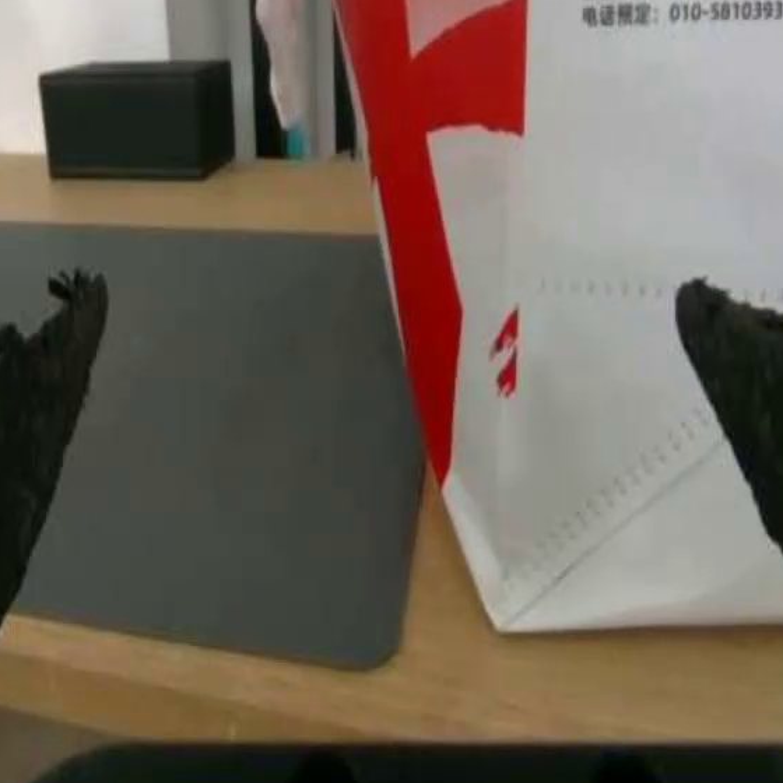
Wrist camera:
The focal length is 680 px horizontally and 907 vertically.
Give me a length estimate for the black box. 22.2cm
